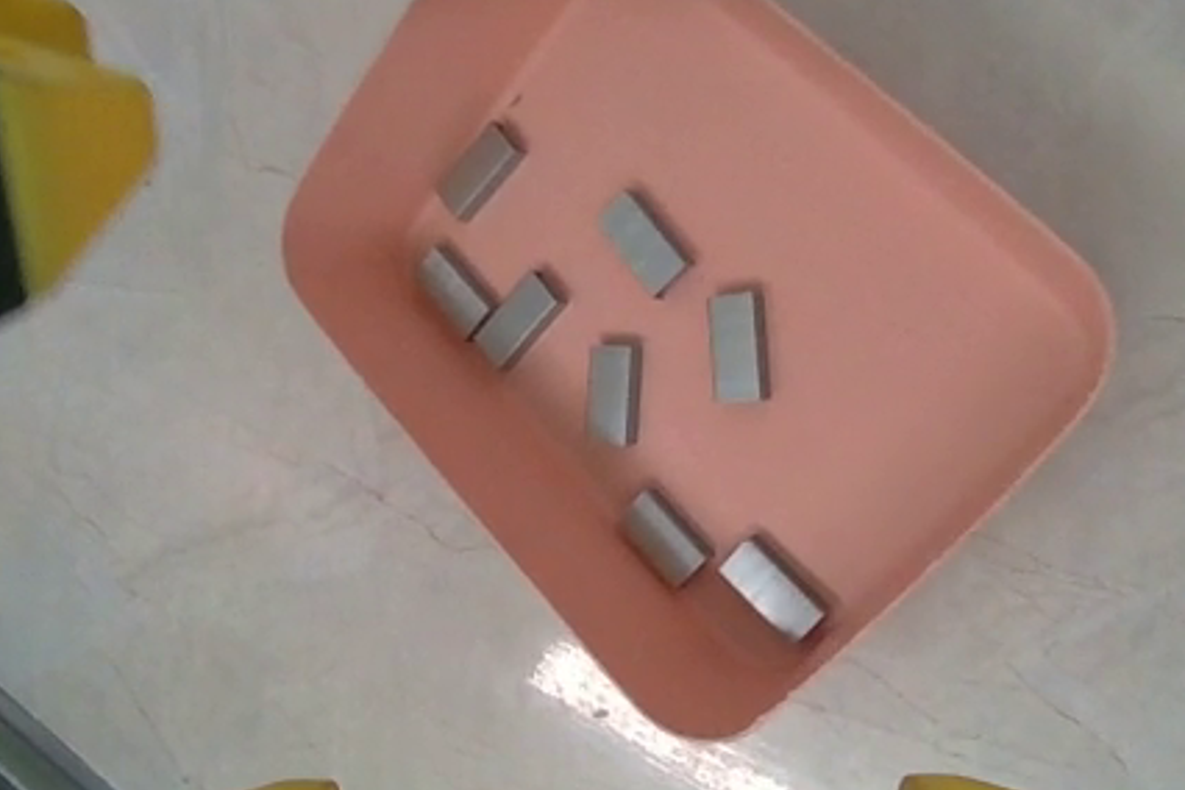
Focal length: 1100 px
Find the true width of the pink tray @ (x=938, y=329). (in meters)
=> 0.184
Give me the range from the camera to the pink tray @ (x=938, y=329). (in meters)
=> 0.250
